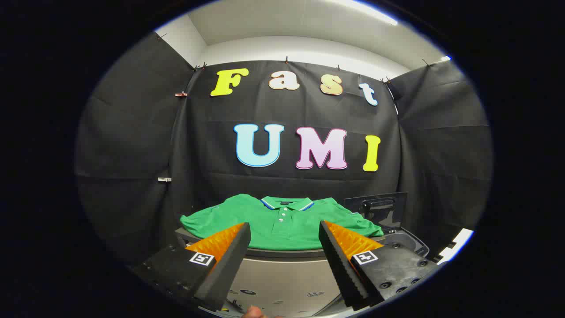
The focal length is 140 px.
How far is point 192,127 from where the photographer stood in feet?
2.866

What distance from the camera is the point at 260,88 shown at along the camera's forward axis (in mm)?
927

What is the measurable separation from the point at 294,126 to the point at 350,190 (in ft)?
2.193

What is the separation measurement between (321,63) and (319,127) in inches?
30.78

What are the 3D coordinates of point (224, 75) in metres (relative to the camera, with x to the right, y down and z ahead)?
(-0.528, -0.827, 0.896)

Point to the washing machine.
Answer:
[404,243]

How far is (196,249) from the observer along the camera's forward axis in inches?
2.75

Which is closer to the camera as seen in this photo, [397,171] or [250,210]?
[250,210]

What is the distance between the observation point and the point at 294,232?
0.233m

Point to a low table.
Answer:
[282,253]

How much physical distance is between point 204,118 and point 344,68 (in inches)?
53.83

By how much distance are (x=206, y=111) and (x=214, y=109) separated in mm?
69

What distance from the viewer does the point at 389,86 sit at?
103.5 centimetres

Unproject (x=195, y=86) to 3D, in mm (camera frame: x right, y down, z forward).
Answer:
(-797, -753, 874)

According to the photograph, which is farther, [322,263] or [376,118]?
[376,118]

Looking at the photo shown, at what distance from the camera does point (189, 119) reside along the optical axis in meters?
0.871

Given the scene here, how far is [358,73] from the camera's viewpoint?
40.25 inches

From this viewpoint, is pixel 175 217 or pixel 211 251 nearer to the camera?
pixel 211 251

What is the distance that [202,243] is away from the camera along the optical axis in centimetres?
8.2

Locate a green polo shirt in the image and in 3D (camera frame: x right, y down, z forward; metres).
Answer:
(282, 221), at (-0.008, 0.149, 0.284)
